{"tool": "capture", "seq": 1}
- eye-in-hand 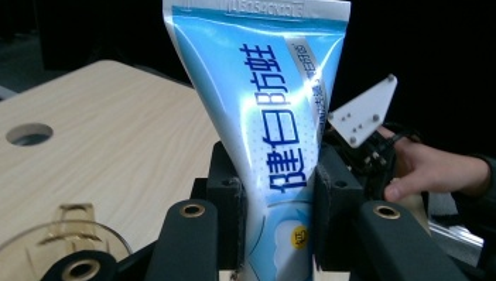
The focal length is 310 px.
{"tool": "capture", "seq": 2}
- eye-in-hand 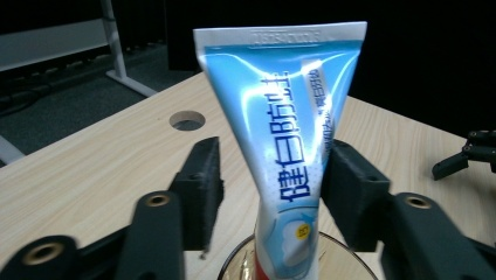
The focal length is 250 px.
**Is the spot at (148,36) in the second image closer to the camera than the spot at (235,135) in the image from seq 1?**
No

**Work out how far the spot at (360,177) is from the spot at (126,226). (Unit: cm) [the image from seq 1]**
25.7 centimetres

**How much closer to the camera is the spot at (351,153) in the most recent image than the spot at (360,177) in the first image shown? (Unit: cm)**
26.4 centimetres

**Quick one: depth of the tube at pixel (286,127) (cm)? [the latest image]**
8.2 centimetres

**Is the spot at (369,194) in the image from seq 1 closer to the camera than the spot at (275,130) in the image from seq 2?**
No

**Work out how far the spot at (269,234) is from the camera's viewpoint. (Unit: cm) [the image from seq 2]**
8.0 centimetres

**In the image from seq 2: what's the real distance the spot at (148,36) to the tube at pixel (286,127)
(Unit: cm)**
238.4 centimetres

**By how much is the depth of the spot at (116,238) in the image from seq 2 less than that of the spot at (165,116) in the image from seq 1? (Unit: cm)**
41.4 centimetres

